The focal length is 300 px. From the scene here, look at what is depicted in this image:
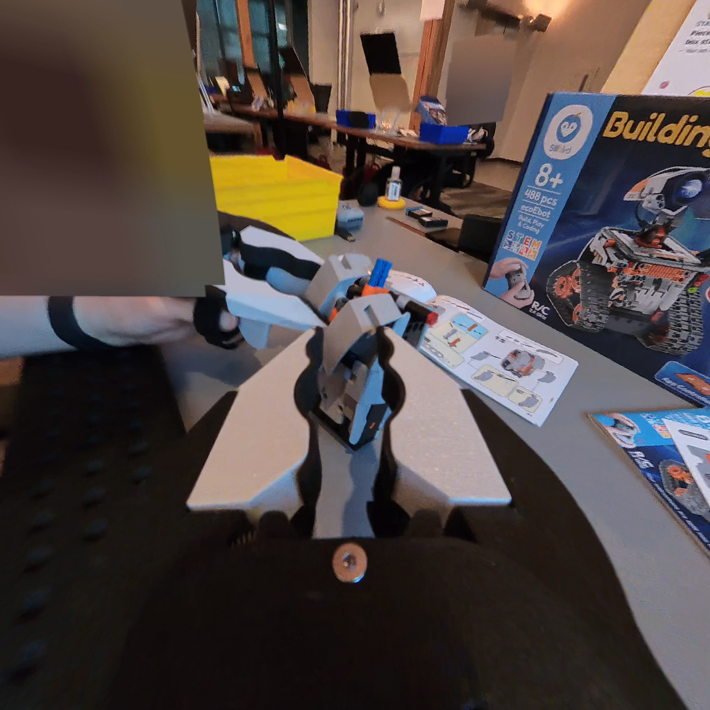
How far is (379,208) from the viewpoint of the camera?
29.35 inches

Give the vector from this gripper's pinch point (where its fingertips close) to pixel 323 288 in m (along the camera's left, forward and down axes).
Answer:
(0.018, 0.031, -0.028)

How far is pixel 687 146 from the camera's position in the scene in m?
0.24

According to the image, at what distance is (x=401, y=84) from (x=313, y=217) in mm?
2231

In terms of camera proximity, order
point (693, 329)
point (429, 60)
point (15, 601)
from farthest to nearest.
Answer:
point (429, 60), point (693, 329), point (15, 601)

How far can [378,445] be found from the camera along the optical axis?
235mm

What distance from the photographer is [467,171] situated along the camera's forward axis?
2.70 meters

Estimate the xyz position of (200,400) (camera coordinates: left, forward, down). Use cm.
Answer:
(13.4, 25.8, 3.9)

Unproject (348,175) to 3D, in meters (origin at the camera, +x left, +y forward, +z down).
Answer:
(0.070, 3.229, -1.946)

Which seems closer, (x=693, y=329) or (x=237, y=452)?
(x=237, y=452)

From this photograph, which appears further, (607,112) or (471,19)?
(471,19)

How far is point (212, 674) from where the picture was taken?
39mm

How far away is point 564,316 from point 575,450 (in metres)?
0.19

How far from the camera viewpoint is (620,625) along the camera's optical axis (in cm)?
4.6

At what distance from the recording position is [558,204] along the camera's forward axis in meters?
0.33

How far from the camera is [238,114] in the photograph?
4350 millimetres

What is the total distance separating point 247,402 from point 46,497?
0.18 m

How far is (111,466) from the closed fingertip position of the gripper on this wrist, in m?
0.18

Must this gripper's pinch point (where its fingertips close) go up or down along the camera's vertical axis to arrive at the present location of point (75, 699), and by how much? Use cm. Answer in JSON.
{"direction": "down", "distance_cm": 5.7}

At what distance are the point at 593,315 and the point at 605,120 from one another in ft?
0.61

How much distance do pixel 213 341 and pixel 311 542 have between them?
0.681 ft

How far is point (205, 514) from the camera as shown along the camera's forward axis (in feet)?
0.20

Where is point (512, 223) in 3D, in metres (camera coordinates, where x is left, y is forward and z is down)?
(-0.200, 0.378, -0.166)

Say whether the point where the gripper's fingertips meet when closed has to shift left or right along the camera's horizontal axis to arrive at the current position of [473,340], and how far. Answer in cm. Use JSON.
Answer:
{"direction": "right", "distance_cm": 13.8}

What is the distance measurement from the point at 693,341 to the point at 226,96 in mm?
6667

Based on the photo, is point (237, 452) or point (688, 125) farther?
point (688, 125)

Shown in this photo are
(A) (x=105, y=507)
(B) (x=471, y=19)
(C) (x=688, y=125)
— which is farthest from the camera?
(B) (x=471, y=19)
